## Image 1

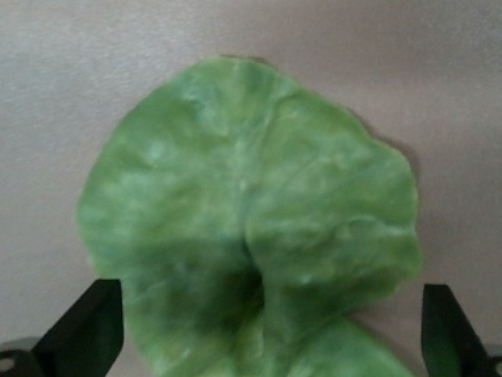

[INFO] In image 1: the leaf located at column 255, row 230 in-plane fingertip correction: 1 centimeter to the left / 3 centimeters up
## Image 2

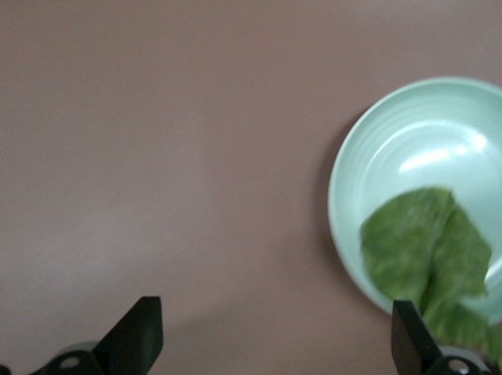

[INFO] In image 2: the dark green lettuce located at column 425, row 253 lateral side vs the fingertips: right
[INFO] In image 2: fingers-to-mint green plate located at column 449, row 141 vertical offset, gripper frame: 7 centimeters up
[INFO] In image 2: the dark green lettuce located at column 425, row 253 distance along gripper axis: 16 centimeters
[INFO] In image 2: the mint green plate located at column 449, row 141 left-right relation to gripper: right
